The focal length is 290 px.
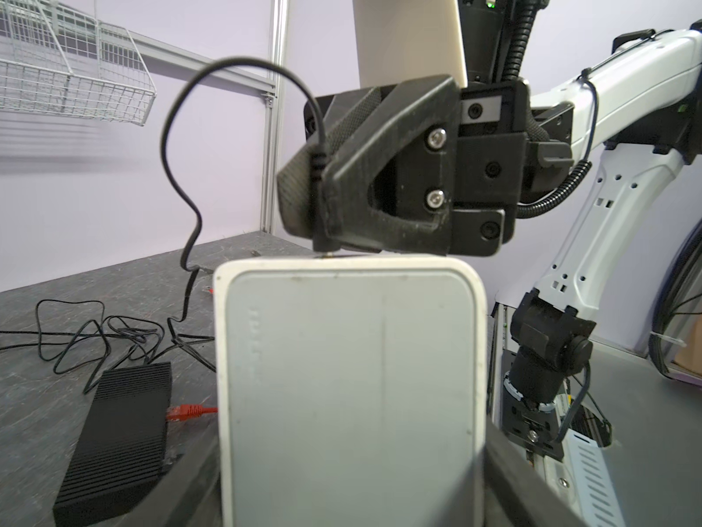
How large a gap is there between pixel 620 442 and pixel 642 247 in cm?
38.8

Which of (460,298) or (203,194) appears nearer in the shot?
(460,298)

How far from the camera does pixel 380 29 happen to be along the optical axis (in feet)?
0.428

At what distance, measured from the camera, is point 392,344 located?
0.232ft

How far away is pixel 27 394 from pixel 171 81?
580 mm

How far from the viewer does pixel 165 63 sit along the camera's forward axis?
0.597 metres

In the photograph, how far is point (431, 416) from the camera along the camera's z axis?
0.234 feet

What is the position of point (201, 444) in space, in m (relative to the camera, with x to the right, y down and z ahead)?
(-0.039, 0.044, 0.077)

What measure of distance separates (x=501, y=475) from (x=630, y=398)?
0.614 m

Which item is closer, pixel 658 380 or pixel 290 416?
pixel 290 416

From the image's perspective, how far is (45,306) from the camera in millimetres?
444

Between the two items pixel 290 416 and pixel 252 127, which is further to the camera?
pixel 252 127

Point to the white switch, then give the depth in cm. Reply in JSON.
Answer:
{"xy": [352, 364], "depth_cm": 7.1}

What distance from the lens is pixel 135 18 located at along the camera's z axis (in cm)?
52.4

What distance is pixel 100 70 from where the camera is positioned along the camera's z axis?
48.8 cm

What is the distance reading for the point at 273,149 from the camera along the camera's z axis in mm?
911

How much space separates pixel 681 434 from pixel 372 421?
0.625 meters

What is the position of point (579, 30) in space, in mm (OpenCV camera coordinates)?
(438, -418, 571)
